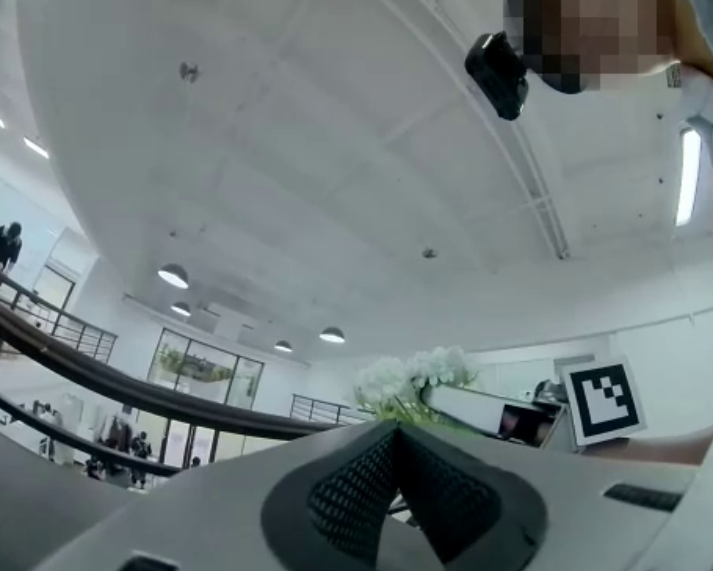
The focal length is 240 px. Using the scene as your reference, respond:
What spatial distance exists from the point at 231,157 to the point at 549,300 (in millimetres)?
5144

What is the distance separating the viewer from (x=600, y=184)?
1786 millimetres

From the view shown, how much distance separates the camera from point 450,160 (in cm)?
245.9

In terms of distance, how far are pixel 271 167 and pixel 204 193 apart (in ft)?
5.13

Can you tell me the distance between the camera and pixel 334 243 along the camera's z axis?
14.336 ft

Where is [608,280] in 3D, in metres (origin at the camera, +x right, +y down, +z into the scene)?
(3.536, -0.138, 2.217)

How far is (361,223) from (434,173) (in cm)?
147.4

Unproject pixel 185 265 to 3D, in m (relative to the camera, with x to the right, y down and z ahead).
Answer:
(-4.604, -0.558, 5.918)

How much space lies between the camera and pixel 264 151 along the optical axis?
2.95 m

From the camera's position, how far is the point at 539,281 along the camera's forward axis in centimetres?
306.8

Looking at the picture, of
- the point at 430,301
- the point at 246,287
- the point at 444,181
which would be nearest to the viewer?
the point at 444,181

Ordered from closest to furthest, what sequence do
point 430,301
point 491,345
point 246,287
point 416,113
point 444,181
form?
point 416,113, point 444,181, point 491,345, point 430,301, point 246,287

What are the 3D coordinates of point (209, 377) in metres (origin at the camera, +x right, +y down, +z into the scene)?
(-4.607, 2.708, 6.645)

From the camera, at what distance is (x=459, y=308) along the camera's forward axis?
4058mm

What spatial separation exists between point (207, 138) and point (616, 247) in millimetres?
6100

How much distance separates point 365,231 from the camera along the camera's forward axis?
12.866 feet

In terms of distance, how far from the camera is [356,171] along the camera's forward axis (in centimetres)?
296.7

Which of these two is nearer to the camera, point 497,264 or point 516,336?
point 516,336

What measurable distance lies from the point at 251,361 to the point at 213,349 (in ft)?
4.16

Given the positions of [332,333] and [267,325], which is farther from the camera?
[267,325]

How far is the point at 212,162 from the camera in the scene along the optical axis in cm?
320.5

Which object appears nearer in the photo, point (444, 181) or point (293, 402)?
point (444, 181)

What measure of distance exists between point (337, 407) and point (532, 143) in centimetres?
647.0
